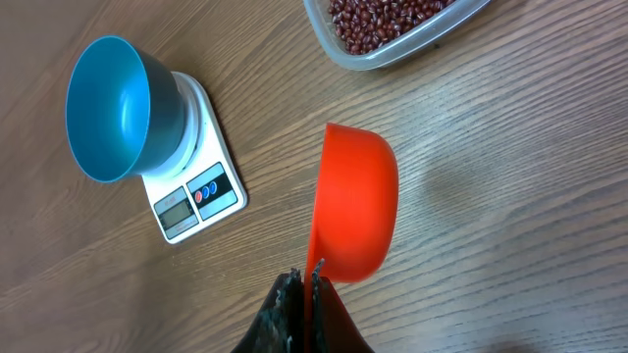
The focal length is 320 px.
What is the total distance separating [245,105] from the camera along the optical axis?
0.396 metres

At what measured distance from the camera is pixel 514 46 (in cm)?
26.4

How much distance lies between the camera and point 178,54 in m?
0.453

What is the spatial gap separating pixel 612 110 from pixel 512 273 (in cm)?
14.5

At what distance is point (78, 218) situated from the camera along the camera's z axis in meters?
0.577

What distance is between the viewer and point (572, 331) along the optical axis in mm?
247

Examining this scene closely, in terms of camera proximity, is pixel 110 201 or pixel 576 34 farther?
pixel 110 201

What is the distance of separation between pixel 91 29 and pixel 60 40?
0.107 metres

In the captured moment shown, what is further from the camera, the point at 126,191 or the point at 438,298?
the point at 126,191

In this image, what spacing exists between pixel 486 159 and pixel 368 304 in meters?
0.180

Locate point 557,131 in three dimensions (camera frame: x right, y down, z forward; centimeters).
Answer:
(19.6, -3.4, 25.1)

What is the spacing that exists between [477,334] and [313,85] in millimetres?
289

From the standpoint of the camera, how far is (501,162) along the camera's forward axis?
26.9cm

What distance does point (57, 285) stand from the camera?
24.15 inches

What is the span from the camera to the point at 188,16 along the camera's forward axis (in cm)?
44.3

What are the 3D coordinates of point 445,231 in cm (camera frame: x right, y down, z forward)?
(12.3, 5.2, 29.0)

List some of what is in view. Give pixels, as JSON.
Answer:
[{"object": "orange-red scoop", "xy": [358, 212]}, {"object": "clear plastic tub", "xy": [338, 51]}]
